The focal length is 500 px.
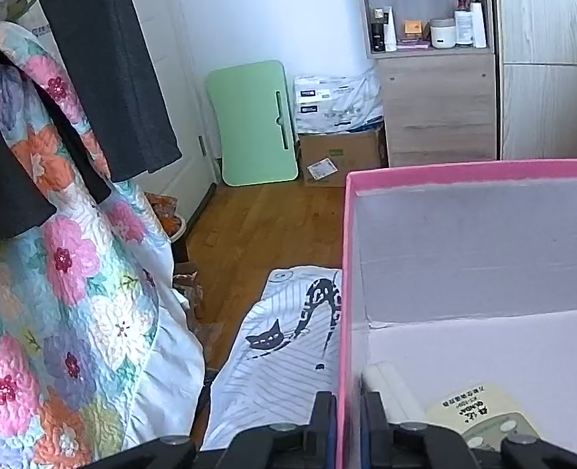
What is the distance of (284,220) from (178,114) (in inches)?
26.29

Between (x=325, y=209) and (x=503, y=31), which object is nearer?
(x=503, y=31)

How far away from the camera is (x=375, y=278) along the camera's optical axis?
302 mm

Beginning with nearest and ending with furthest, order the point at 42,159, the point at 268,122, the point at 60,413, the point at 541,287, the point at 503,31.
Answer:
1. the point at 541,287
2. the point at 60,413
3. the point at 42,159
4. the point at 503,31
5. the point at 268,122

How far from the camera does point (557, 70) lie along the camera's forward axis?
1624 millimetres

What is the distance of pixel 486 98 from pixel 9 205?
65.86 inches

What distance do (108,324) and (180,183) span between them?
4.041 ft

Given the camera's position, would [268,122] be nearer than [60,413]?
No

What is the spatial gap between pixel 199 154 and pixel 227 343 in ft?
3.738

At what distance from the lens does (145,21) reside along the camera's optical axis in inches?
72.65

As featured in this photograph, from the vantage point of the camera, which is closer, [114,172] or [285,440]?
[285,440]

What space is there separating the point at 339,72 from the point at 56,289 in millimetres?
1638

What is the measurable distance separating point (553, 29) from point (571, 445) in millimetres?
1805

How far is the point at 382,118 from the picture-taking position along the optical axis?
2.050 m

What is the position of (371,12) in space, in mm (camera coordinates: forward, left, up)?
(1837, -309, 891)

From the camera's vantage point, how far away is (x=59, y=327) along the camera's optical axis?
0.862 metres

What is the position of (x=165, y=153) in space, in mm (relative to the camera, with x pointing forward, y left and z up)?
(856, 217, 144)

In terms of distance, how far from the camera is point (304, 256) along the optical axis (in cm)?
180.7

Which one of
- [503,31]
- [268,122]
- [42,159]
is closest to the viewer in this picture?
[42,159]

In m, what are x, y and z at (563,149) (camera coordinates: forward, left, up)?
(1.773, -1.091, 0.366)

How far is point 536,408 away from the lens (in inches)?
9.30

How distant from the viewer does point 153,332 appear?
3.384ft

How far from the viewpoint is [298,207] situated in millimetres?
2150
